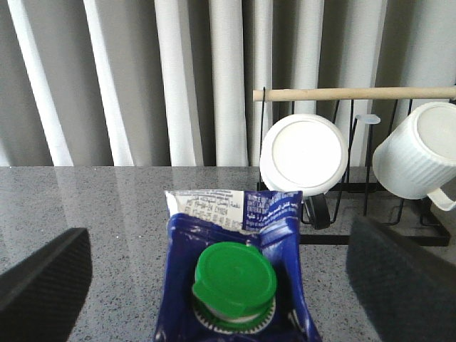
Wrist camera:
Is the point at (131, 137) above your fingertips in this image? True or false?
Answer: true
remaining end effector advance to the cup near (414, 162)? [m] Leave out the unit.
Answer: 0.236
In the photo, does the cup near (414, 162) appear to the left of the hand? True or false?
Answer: false
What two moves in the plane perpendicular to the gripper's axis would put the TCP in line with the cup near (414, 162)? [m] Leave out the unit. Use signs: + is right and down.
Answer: [0.193, 0.060]
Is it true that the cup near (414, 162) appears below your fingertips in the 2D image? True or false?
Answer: false
